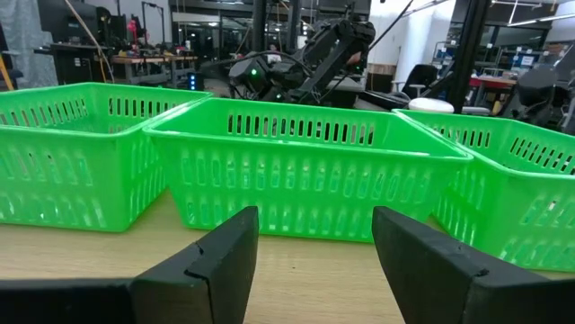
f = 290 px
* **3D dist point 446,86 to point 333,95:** 45.7 centimeters.
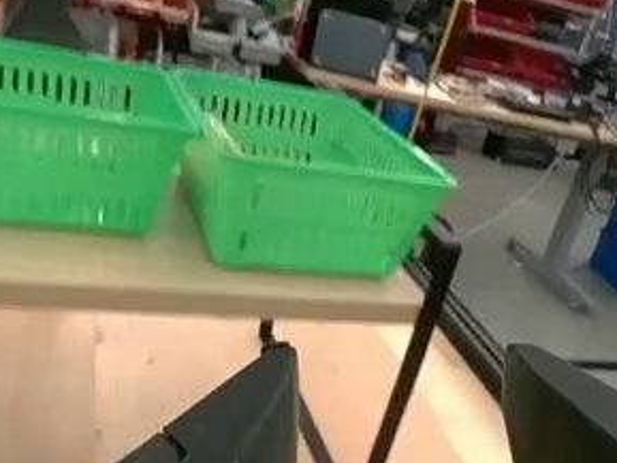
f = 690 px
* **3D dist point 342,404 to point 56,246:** 26.7 centimeters.
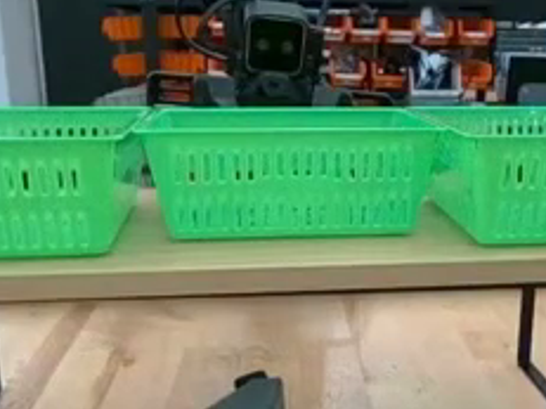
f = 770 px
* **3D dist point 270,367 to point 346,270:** 23.8 centimeters.
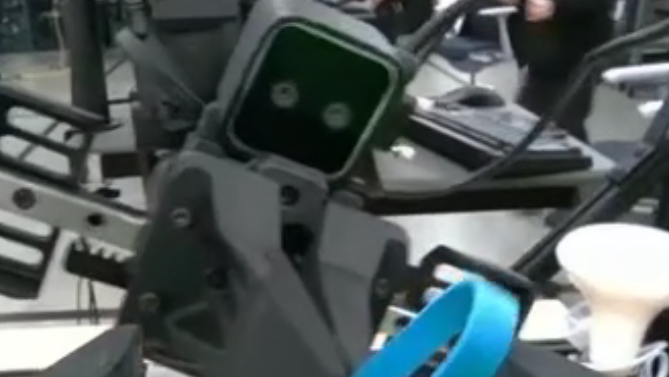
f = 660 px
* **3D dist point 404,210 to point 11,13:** 536.1 centimeters.
